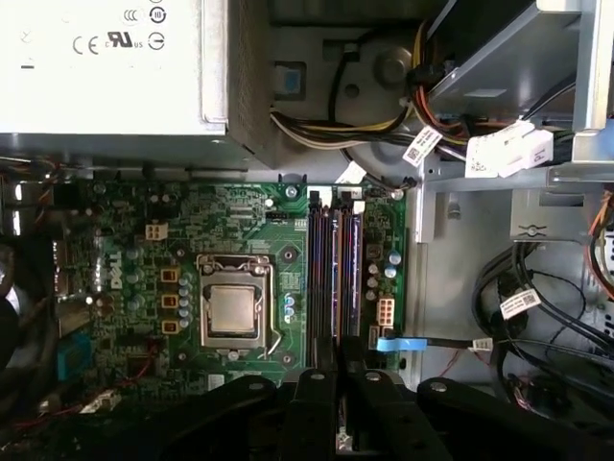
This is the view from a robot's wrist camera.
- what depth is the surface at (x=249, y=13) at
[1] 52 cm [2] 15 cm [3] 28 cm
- 2
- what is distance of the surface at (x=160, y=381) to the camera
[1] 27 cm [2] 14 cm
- 1
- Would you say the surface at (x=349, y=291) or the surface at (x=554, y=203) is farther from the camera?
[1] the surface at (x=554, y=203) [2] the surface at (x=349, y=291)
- 2
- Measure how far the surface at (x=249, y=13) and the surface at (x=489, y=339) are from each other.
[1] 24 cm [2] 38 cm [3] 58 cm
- 1
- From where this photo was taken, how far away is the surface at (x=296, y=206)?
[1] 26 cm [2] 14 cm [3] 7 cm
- 1
